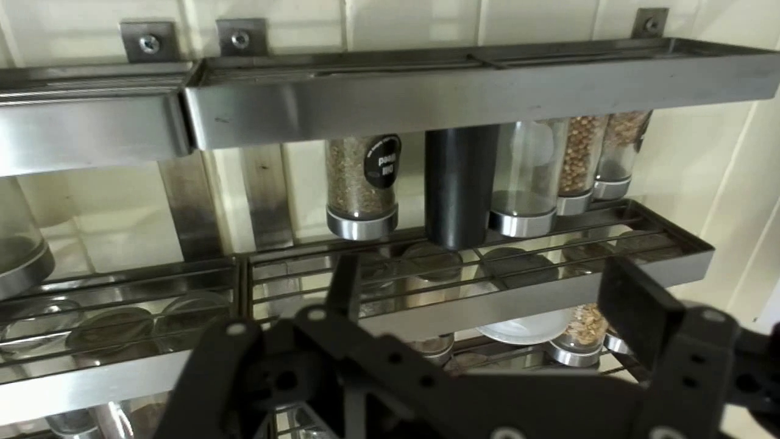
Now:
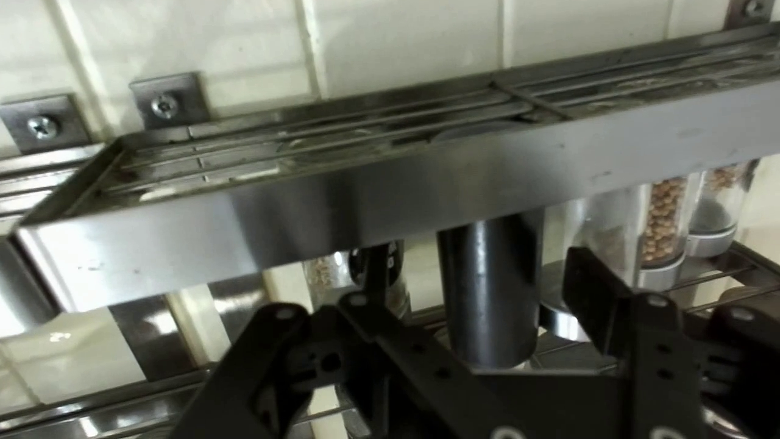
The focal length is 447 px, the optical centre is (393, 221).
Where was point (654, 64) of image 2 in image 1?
[582, 56]
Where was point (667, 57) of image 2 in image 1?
[591, 52]
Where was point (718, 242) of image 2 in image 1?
[617, 189]
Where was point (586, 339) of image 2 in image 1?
[523, 236]
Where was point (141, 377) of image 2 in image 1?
[179, 257]
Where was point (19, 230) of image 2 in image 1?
[185, 89]
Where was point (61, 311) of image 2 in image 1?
[195, 148]
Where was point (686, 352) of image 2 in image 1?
on the gripper
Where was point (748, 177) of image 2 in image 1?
[638, 140]
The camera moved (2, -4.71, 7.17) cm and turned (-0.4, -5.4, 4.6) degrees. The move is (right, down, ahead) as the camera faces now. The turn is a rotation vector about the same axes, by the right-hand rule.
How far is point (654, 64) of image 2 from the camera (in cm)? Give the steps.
Same point in image 1: (582, 56)
Lens distortion: small
With the camera's turn undone = (582, 56) rotated by (0.4, 5.4, -4.6) degrees = (619, 28)
Shift in y = 28 - 64 = -36 px
Pixels from centre = 28 - 221 = -193 px
Depth = (focal length * move down - pixels from centre * move ahead) / shift = (447 * (-4.71) - (-193) * 7.17) / (-36) = (-2105.37 - (-1383.81)) / (-36) = -721.56 / (-36) = 20.0 cm
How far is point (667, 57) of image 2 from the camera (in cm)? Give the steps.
Same point in image 1: (591, 52)
Lens distortion: small
With the camera's turn undone = (591, 52) rotated by (0.4, 5.4, -4.6) degrees = (629, 23)
Shift in x = 629 - 667 = -38 px
Pixels from centre = 629 - 393 = 236 px
Depth = (focal length * move right - pixels from centre * move ahead) / shift = (447 * 2 - 236 * 7.17) / (-38) = (894 - 1692.12) / (-38) = -798.12 / (-38) = 21.0 cm
